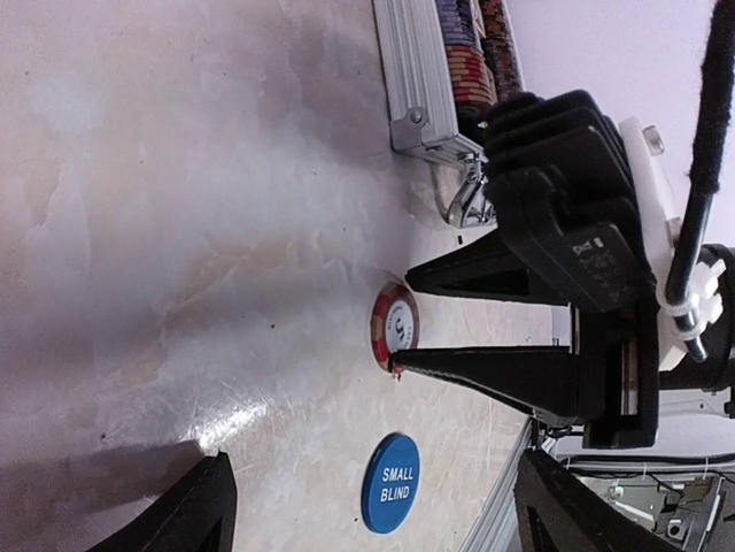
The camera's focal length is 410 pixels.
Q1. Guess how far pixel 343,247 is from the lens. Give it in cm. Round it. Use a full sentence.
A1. Pixel 343,247 is at a depth of 15 cm.

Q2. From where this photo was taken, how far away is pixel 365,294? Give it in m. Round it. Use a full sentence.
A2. In camera coordinates, pixel 365,294 has a depth of 0.16 m.

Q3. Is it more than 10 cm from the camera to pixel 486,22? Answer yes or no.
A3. Yes

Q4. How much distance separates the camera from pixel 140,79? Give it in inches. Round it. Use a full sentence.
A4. The z-distance from the camera to pixel 140,79 is 3 in.

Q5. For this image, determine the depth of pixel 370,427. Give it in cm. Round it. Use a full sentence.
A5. Pixel 370,427 appears at a camera distance of 16 cm.

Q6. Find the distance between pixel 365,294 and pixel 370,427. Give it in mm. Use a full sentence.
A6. The actual distance between pixel 365,294 and pixel 370,427 is close to 55 mm.

